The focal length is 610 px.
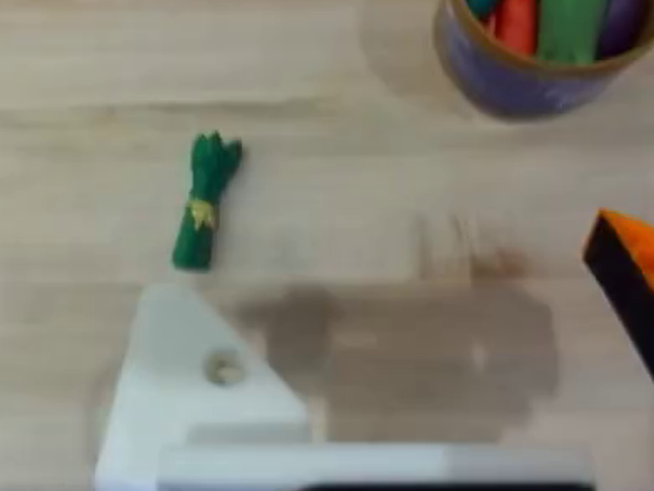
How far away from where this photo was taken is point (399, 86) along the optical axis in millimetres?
474

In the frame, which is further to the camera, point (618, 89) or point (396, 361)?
point (618, 89)

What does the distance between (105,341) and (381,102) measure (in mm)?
270

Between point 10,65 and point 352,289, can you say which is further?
point 10,65

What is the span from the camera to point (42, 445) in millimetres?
406

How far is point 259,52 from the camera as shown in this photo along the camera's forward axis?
48.8 cm

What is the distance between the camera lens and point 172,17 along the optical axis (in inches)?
19.77

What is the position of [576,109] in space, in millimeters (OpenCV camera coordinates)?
(187, -102, 462)

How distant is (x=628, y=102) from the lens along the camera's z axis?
0.462m

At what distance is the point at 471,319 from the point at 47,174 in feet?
1.102

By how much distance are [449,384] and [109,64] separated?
0.364 metres

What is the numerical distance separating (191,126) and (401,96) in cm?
16.6

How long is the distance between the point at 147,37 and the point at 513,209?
12.72 inches

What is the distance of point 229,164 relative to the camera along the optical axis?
1.463 ft

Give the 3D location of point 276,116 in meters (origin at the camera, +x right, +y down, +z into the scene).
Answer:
(-0.040, -0.101, 0.471)

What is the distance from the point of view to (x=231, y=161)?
17.59 inches

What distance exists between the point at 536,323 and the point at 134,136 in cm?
32.8

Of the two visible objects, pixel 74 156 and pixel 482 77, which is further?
pixel 74 156

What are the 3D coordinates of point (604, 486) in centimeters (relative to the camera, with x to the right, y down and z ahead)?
(17.5, 15.2, 39.3)

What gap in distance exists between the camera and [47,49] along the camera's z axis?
0.497 m

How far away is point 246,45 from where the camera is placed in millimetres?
491
